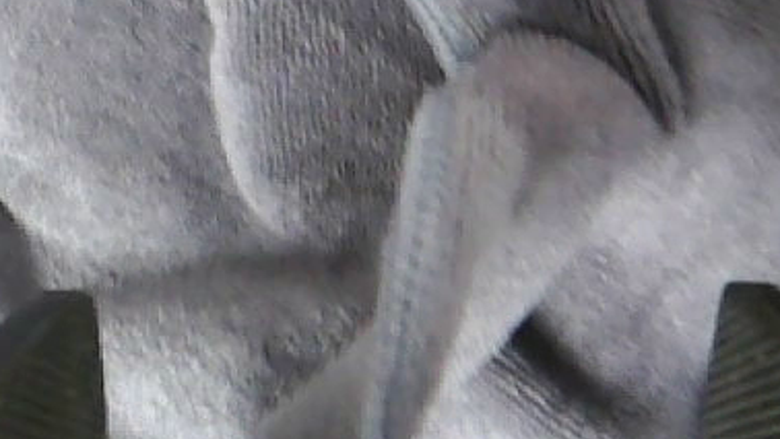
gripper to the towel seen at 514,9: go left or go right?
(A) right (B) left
A
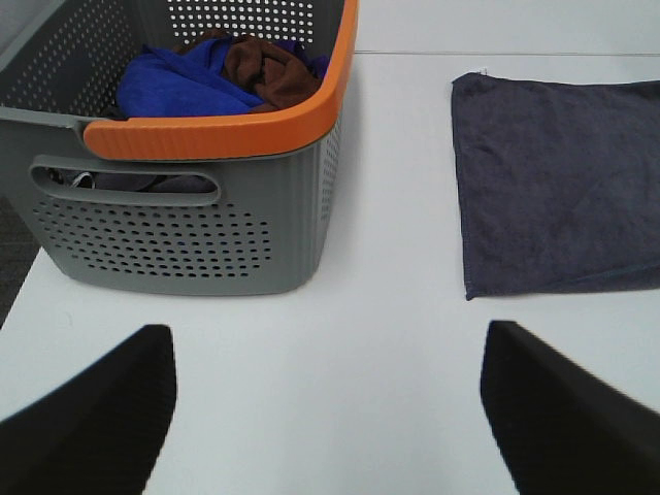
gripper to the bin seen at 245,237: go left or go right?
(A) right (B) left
B
